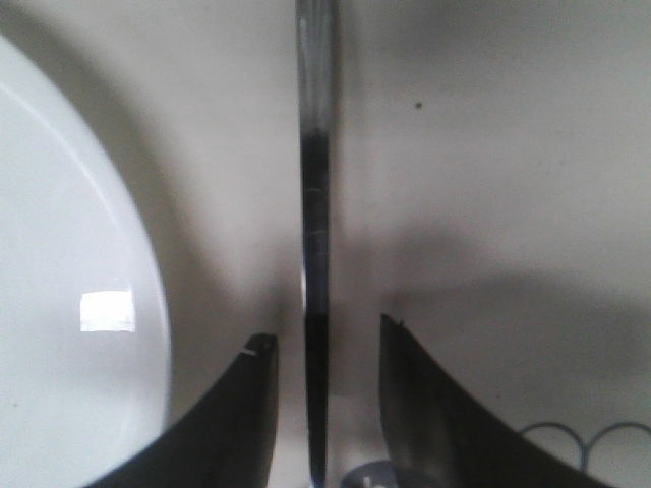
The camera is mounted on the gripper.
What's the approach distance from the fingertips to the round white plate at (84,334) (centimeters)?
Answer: 1.6 centimeters.
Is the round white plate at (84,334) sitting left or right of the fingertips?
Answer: Left.
